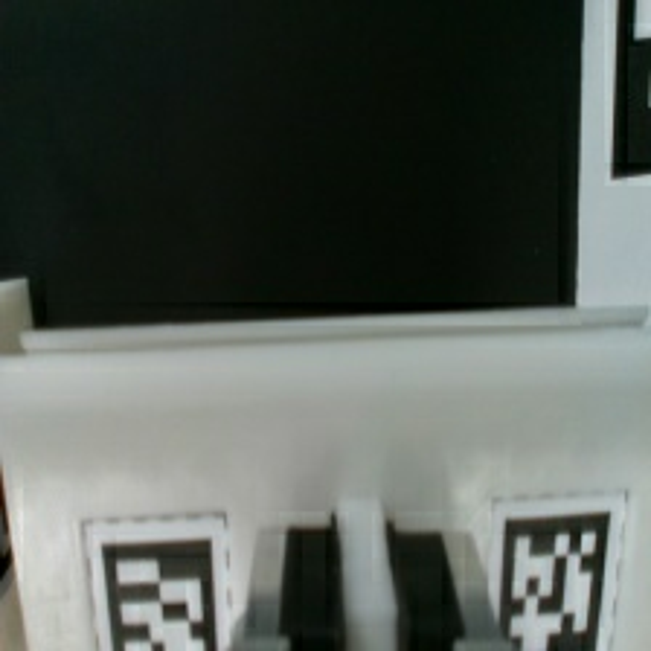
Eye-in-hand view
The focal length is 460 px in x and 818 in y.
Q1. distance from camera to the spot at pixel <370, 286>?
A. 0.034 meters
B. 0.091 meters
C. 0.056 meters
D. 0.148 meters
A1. D

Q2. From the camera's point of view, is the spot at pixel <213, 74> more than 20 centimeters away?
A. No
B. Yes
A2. A

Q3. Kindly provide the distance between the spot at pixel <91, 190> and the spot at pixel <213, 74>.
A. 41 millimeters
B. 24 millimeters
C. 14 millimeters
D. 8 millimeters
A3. A

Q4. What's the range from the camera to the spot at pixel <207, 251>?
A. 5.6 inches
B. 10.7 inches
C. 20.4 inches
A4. A

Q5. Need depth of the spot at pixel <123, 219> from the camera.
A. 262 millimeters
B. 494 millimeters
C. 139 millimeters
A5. C

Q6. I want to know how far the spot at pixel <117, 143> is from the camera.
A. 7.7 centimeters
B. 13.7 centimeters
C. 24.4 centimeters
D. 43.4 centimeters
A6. B

